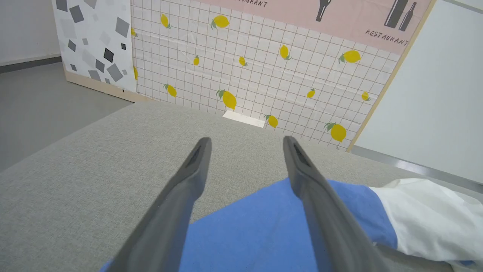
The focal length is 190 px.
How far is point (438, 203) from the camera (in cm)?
23.4
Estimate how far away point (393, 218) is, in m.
0.240
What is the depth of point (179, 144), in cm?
35.9
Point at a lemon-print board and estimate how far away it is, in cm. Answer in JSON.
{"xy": [243, 57], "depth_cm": 88.9}
